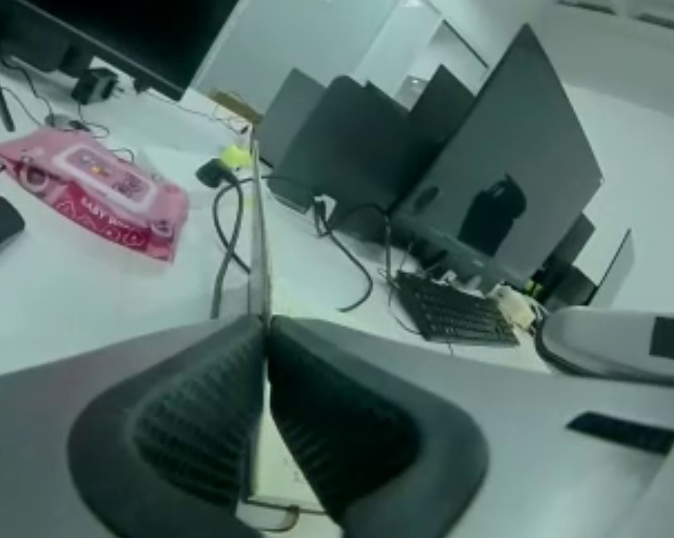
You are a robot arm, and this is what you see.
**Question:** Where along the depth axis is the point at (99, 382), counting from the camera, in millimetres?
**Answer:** Approximately 65mm.

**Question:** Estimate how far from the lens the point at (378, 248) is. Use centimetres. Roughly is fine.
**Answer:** Its depth is about 74cm.

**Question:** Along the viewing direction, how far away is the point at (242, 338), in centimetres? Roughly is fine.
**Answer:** 10cm or so.

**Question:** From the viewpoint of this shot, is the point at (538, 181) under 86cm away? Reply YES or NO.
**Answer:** YES

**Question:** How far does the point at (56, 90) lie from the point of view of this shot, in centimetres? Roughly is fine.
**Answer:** Roughly 34cm.

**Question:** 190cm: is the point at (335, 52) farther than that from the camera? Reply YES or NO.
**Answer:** YES

